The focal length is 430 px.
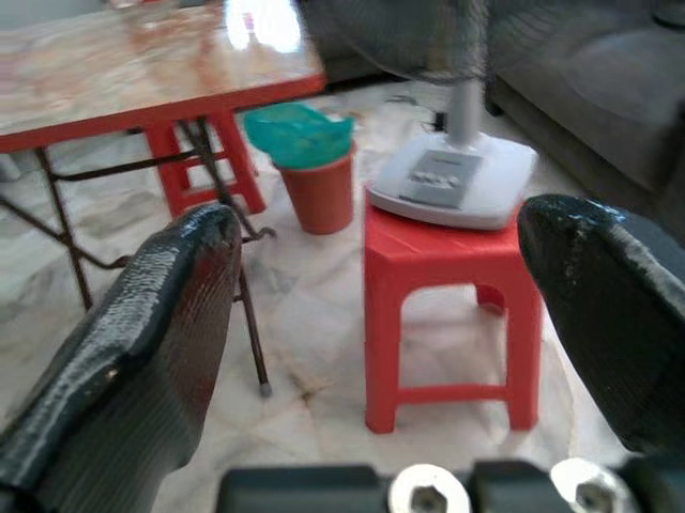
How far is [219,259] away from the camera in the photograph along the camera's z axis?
0.271ft

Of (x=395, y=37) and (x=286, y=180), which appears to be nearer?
(x=395, y=37)

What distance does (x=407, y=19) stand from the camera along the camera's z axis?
0.500 metres

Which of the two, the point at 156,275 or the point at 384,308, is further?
the point at 384,308

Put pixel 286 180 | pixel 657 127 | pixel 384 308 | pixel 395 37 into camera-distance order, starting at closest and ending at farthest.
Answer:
1. pixel 395 37
2. pixel 384 308
3. pixel 657 127
4. pixel 286 180

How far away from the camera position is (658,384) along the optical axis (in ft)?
0.205

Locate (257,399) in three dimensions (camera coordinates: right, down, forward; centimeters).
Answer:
(-20.7, 35.8, 108.6)

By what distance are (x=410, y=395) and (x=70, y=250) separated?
2.864ft

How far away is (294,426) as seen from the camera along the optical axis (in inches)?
39.21

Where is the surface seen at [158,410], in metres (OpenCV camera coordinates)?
(-0.025, 0.022, 0.061)

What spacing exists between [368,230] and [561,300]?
2.027 ft

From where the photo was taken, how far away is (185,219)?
0.270 ft

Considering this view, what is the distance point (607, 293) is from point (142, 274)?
0.239ft

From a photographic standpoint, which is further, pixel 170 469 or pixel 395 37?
pixel 395 37

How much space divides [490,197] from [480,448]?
504 mm

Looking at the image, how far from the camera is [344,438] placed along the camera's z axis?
3.089 feet

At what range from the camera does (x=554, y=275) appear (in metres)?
0.084

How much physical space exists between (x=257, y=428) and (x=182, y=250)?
3.410 feet

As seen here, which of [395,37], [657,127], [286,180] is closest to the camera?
[395,37]

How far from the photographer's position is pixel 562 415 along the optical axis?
82.6 centimetres

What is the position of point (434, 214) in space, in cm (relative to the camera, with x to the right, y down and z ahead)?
(13.9, -6.1, 65.2)

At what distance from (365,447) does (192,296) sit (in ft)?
3.085

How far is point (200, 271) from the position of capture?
0.072 meters
